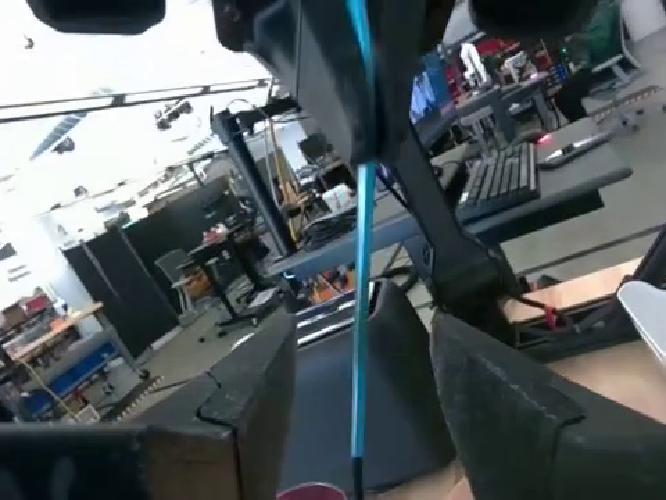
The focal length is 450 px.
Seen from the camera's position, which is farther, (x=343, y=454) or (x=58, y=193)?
(x=58, y=193)

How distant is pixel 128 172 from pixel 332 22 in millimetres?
5211

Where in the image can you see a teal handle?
(360,250)

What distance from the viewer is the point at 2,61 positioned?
116.27 inches

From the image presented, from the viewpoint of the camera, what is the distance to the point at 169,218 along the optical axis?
485.7 centimetres

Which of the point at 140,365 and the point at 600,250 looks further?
the point at 140,365

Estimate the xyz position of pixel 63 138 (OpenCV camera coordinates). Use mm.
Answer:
(-2707, -1118, 4425)

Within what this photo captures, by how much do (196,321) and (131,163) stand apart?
2.032 meters

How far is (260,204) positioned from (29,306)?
4.005 m

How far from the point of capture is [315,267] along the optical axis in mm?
1064

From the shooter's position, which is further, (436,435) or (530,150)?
(530,150)

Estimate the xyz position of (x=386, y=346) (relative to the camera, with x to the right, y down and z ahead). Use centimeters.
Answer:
(4.9, 8.9, 41.5)

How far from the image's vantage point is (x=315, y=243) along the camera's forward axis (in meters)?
1.082

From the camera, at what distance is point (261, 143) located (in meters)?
1.126

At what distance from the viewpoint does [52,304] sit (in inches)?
166.57

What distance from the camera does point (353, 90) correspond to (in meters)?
0.097

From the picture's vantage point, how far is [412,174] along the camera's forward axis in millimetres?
477

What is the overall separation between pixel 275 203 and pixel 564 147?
0.693 metres
